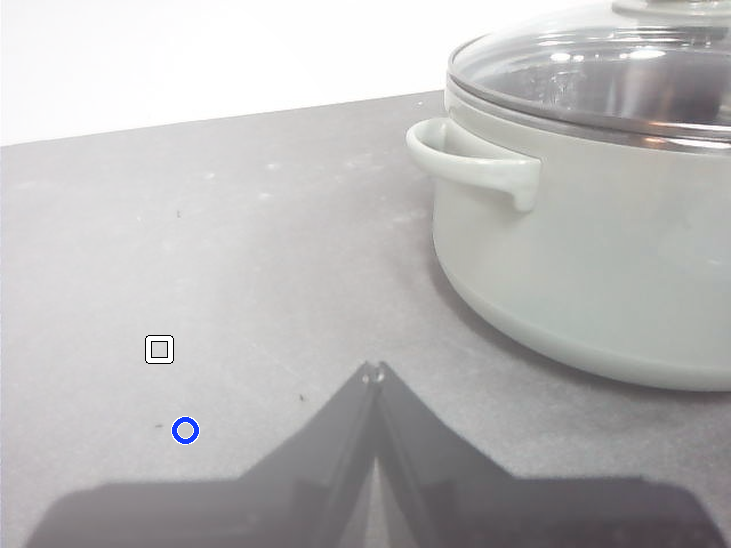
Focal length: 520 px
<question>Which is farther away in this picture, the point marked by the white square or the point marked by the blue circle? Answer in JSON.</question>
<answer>{"result": "point marked by the white square"}</answer>
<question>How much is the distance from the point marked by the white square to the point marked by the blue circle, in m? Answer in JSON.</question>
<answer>{"result_m": 0.070}</answer>
